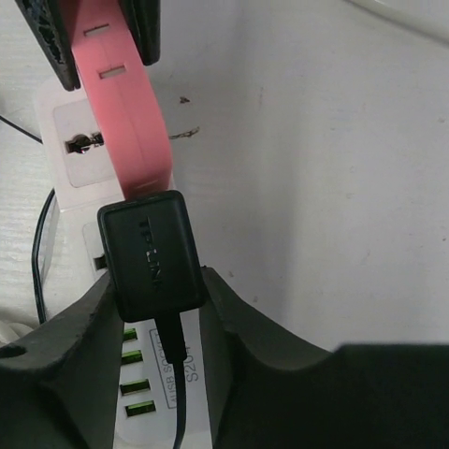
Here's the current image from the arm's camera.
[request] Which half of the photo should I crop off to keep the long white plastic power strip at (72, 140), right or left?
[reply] right
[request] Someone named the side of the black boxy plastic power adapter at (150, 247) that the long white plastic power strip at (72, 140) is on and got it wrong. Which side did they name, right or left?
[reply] right
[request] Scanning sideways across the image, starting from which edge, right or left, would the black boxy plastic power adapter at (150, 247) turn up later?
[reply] right
